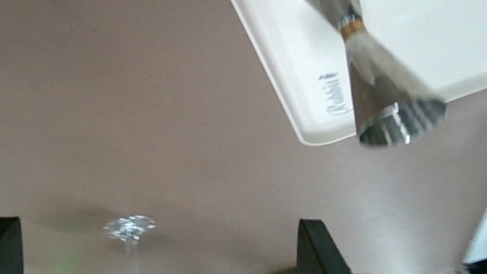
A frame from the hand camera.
Q1. What's the forward offset of the silver double-cone metal jigger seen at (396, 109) from the fingertips along the tool axis? I need it in meters.
A1. 0.067 m

Q2. Should the TCP slide left or right to align with the silver double-cone metal jigger?
A2. Right

